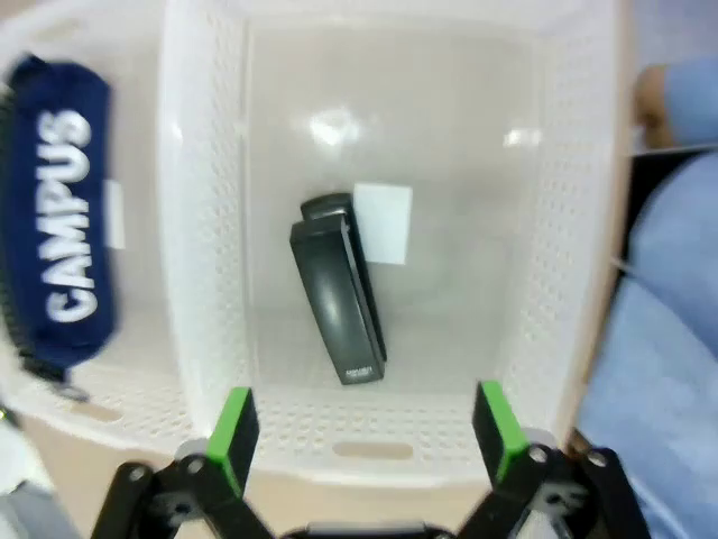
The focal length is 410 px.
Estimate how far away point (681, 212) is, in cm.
22.9
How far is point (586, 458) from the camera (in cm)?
8.5
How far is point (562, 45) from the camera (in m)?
0.181
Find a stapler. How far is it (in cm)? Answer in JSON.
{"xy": [339, 303], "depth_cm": 22.0}
